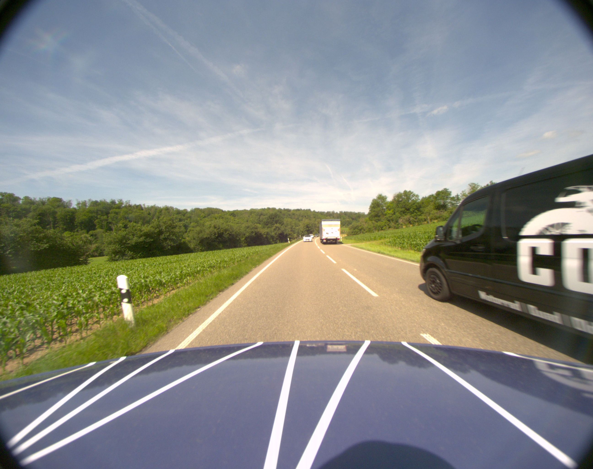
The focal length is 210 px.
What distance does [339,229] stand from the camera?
1106 inches

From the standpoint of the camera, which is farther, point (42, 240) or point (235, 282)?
point (42, 240)

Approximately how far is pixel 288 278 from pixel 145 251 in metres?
52.9

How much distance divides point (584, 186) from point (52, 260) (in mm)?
54590

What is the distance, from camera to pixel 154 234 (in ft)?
159

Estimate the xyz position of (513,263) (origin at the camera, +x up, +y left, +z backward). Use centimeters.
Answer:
(-37, -296, -285)

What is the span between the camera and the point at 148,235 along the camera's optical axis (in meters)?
48.4

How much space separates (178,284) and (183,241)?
5481 cm

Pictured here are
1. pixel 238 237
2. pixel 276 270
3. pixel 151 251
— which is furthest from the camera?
pixel 238 237

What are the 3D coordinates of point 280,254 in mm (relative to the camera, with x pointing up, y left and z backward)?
(-1516, 1450, -17879)

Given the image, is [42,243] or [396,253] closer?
[396,253]

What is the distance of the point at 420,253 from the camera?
15.9 meters

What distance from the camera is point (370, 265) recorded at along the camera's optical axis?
35.2 feet

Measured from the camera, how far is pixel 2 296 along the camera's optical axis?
10951mm

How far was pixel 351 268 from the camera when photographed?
9.87 metres

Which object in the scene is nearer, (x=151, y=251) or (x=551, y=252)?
(x=551, y=252)

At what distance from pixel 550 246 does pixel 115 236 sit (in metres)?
59.2

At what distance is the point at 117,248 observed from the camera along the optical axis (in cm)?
4429

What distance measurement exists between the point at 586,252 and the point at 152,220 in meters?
62.1

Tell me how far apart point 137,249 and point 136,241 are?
2268 mm

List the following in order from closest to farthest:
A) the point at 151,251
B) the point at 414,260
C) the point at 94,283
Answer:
the point at 414,260 → the point at 94,283 → the point at 151,251

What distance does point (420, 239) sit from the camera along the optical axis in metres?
19.7

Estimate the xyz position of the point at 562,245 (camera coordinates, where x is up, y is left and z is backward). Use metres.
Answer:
(-0.11, -3.25, -2.56)
